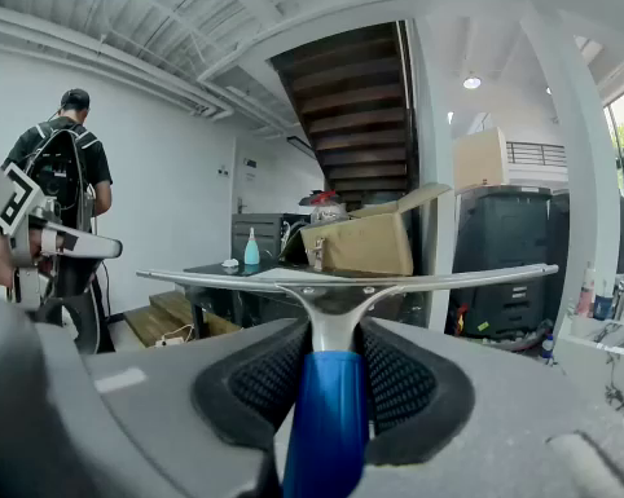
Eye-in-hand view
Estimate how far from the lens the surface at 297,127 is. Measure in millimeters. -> 2775 millimeters
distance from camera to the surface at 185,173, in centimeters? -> 216.8 centimeters
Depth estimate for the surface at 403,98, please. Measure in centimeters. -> 142.8 centimeters
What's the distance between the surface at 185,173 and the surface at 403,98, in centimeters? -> 263.0 centimeters
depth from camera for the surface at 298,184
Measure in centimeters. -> 413.2 centimeters
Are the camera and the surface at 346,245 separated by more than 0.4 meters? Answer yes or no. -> yes
